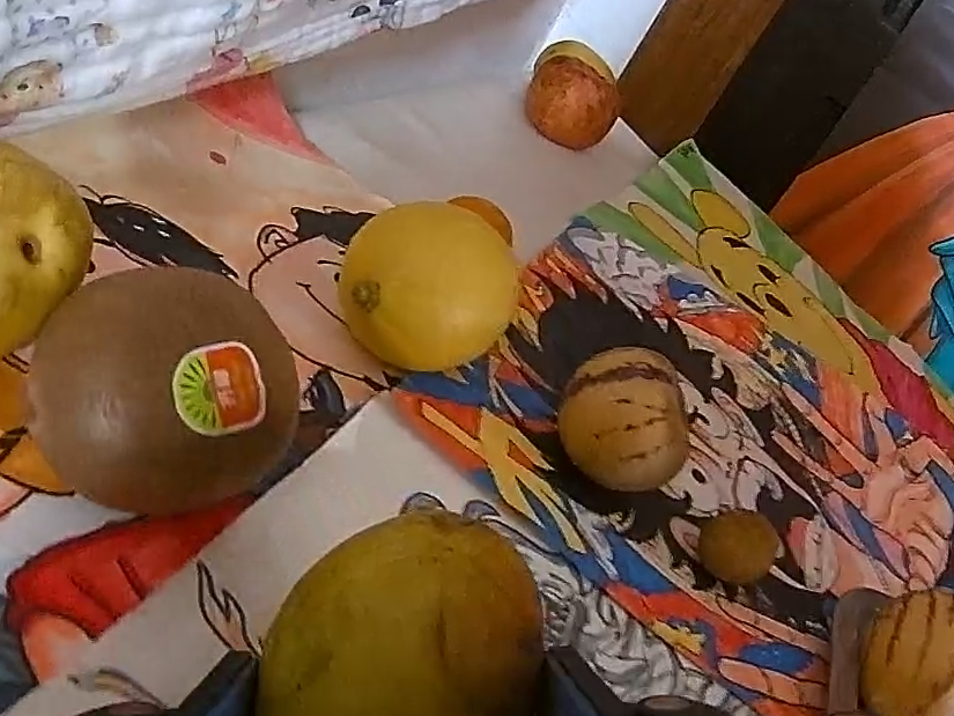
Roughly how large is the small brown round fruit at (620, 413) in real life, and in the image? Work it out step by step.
Physical size ≈ 4.5 cm
Edge pixels: (616, 350), (626, 492)
Apparent size = √((626 − 616)² + (492 − 350)²) = 142 px
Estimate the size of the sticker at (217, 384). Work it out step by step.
Physical size ≈ 1.8 cm
Edge pixels: (209, 345), (227, 433)
Apparent size = √((227 − 209)² + (433 − 345)²) = 90 px
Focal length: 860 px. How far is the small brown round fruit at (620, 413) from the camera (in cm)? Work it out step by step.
Distance = focal length × physical size / apparent size = 860 × 4.5 / 142 = 27.3 cm
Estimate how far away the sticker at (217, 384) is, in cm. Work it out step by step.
Distance = focal length × physical size / apparent size = 860 × 1.8 / 90 = 17.2 cm
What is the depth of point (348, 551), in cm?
13.8
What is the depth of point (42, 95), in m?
0.20
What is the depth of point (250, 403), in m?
0.17
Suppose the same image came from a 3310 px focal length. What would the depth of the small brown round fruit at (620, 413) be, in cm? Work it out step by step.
Distance = focal length × physical size / apparent size = 3310 × 4.5 / 142 = 104.9 cm
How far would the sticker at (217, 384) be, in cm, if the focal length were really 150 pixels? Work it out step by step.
Distance = focal length × physical size / apparent size = 150 × 1.8 / 90 = 3.0 cm
